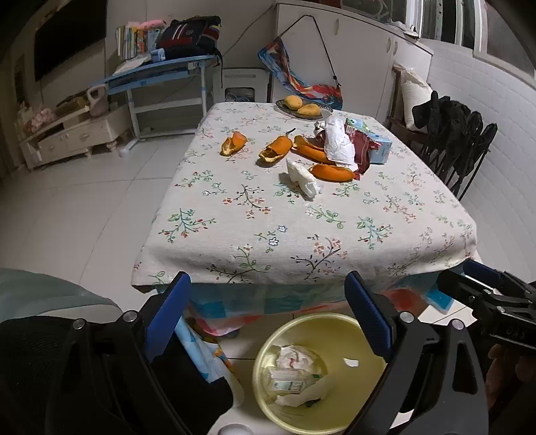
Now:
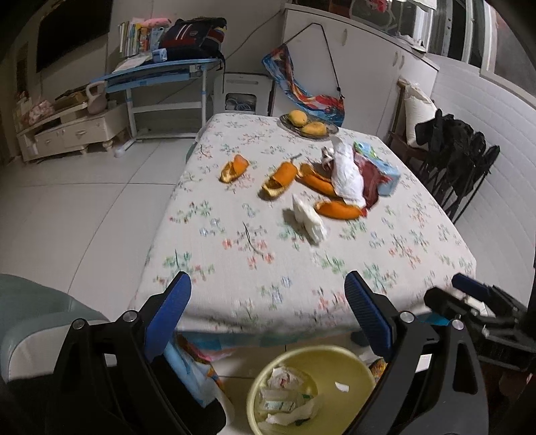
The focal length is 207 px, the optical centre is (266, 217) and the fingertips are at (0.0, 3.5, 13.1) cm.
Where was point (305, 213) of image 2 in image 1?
[298, 170]
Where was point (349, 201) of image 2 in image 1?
[341, 165]
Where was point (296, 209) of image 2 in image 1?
[290, 170]
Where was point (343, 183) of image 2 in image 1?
[335, 150]
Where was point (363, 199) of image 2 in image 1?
[355, 164]
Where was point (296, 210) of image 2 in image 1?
[290, 172]
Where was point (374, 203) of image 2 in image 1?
[367, 168]
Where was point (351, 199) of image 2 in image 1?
[343, 163]
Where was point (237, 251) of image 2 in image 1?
[237, 206]
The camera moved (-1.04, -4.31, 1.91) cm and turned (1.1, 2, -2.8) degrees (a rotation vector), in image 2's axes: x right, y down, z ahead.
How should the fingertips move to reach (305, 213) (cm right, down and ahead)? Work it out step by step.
Same point in image 1: (298, 170)
Lens distortion: small
Without the rotation = (298, 170) rotated by (-1.1, -2, 2.8) degrees = (293, 176)
Parallax in y = 176 - 213 = -37 px
Pixels from centre = 176 - 217 = -41 px
Depth = (focal length * move down - pixels from centre * move ahead) / parallax = (207 * (-4.31) - (-41) * 1.91) / (-37) = (-892.17 - (-78.31)) / (-37) = -813.86 / (-37) = 22.0 cm
Right of the camera = (x - centre x) * depth / focal length = (305 - 266) * 22.0 / 207 = 4.1 cm
Down from the camera = (y - centre y) * depth / focal length = (213 - 217) * 22.0 / 207 = -0.4 cm
From the fingertips = (right, down, depth) - fingertips = (4.1, -0.4, 22.0) - (0.0, 3.5, 13.1) = (4.1, -3.9, 8.9) cm
Would closing now pinch that exact spot? no
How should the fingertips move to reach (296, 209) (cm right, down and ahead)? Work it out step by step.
Same point in image 1: (290, 170)
Lens distortion: small
Without the rotation = (290, 170) rotated by (-1.1, -2, 2.8) degrees = (285, 175)
Parallax in y = 175 - 209 = -34 px
Pixels from centre = 175 - 217 = -42 px
Depth = (focal length * move down - pixels from centre * move ahead) / parallax = (207 * (-4.31) - (-42) * 1.91) / (-34) = (-892.17 - (-80.22)) / (-34) = -811.95 / (-34) = 23.9 cm
Right of the camera = (x - centre x) * depth / focal length = (296 - 266) * 23.9 / 207 = 3.5 cm
Down from the camera = (y - centre y) * depth / focal length = (209 - 217) * 23.9 / 207 = -0.9 cm
From the fingertips = (right, down, depth) - fingertips = (3.5, -0.9, 23.9) - (0.0, 3.5, 13.1) = (3.5, -4.4, 10.8) cm
Would closing now pinch that exact spot? no
